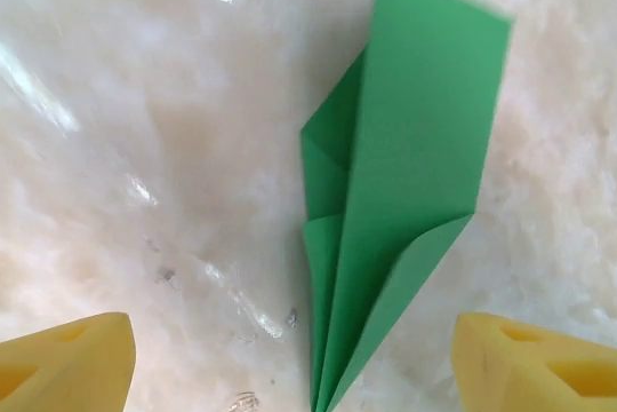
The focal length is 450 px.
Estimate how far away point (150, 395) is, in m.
0.17
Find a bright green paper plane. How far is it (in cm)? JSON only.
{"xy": [394, 147], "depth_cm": 18.9}
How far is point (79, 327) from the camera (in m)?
0.08
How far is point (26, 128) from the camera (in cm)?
15.2
